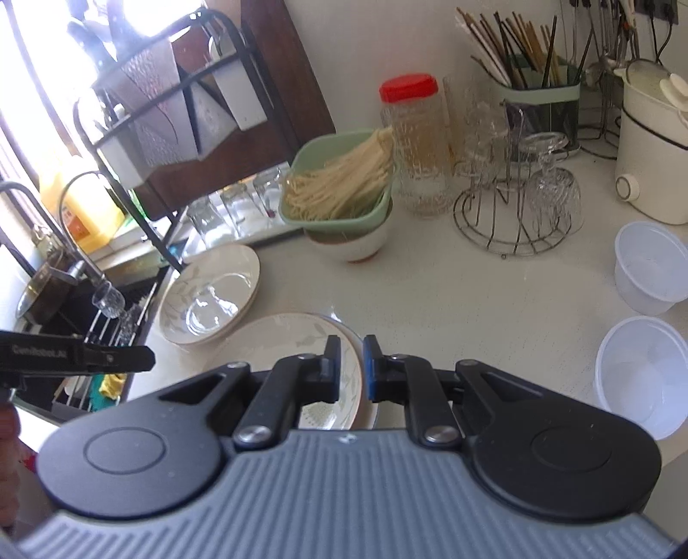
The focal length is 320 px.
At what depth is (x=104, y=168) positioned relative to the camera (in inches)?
14.76

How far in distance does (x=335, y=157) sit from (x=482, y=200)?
223 mm

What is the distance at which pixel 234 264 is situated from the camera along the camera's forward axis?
0.480m

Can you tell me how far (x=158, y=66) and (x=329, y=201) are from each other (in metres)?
0.298

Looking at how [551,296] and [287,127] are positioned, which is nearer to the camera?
[551,296]

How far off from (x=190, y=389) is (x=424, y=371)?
6.5 cm

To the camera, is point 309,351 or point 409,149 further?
point 409,149

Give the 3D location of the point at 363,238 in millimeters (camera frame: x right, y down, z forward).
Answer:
(17, -28, 357)

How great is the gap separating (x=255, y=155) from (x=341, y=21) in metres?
0.268

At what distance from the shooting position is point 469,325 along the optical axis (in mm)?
312

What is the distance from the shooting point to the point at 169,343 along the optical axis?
42.5 cm

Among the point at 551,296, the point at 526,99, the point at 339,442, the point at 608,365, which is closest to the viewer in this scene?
the point at 339,442

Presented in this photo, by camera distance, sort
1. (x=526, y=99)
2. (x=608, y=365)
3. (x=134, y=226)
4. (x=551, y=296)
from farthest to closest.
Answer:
(x=134, y=226) → (x=526, y=99) → (x=551, y=296) → (x=608, y=365)

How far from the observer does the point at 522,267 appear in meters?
0.339

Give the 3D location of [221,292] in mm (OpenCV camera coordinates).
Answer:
(-201, 46, 468)

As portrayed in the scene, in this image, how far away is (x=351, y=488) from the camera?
41 millimetres

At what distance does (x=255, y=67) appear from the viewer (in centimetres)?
32.3

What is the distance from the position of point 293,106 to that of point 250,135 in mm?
83

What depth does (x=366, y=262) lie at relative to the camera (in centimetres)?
42.2

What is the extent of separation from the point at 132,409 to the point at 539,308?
13.83 inches

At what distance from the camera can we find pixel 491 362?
27.6 centimetres

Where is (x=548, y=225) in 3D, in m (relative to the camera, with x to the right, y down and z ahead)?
(0.268, -0.050, 0.363)
